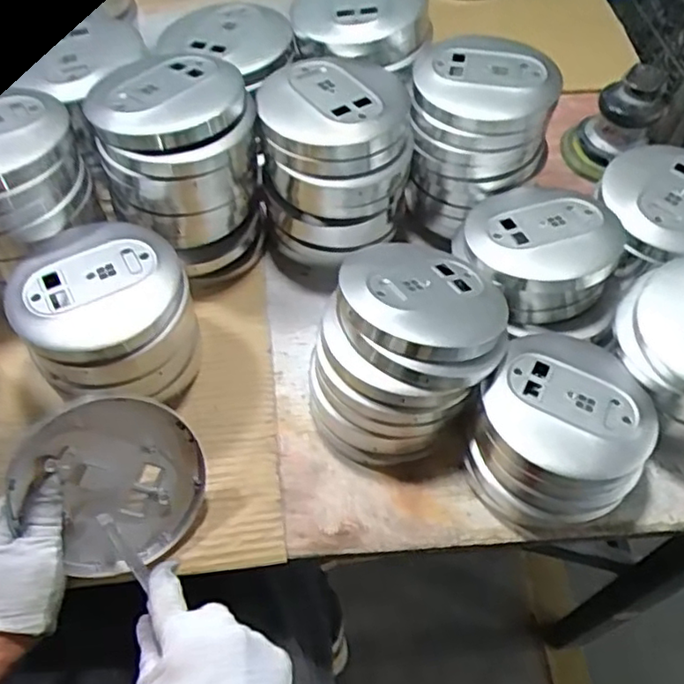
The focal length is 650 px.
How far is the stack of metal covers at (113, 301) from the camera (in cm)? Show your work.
Endpoints: (4, 312), (195, 312)
Physical span ≈ 16.5 cm
Span in pixels = 195 - 4 = 191 px
Depth = focal length · physical span / span in pixels = 650 · 16.5 / 191 = 56.2 cm
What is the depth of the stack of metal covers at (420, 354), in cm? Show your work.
Endpoints: (399, 243), (399, 464)
Physical span ≈ 18.7 cm
Span in pixels = 464 - 243 = 221 px
Depth = focal length · physical span / span in pixels = 650 · 18.7 / 221 = 55.0 cm
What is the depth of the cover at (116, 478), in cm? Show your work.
Endpoints: (5, 483), (206, 483)
Physical span ≈ 15.2 cm
Span in pixels = 206 - 5 = 201 px
Depth = focal length · physical span / span in pixels = 650 · 15.2 / 201 = 49.2 cm
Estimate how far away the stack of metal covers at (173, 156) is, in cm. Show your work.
Endpoints: (194, 53), (194, 286)
Physical span ≈ 22.3 cm
Span in pixels = 286 - 53 = 233 px
Depth = focal length · physical span / span in pixels = 650 · 22.3 / 233 = 62.2 cm
